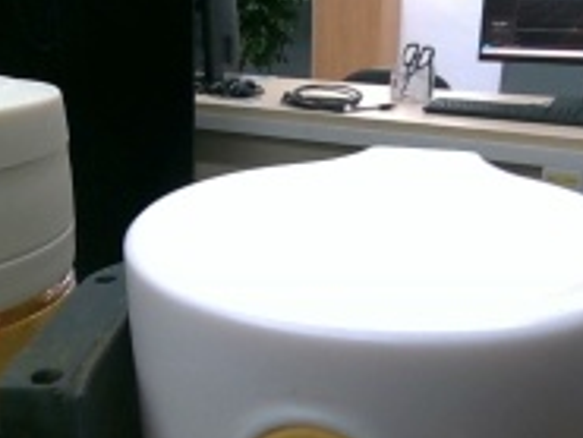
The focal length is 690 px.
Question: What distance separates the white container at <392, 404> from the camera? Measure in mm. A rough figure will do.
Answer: 58

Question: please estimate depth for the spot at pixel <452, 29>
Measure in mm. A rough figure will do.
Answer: 3493

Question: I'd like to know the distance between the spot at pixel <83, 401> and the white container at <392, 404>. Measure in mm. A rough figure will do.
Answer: 33

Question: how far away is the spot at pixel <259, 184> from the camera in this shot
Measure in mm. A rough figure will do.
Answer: 94

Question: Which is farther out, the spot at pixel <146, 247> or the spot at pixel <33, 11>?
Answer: spot at pixel <33, 11>

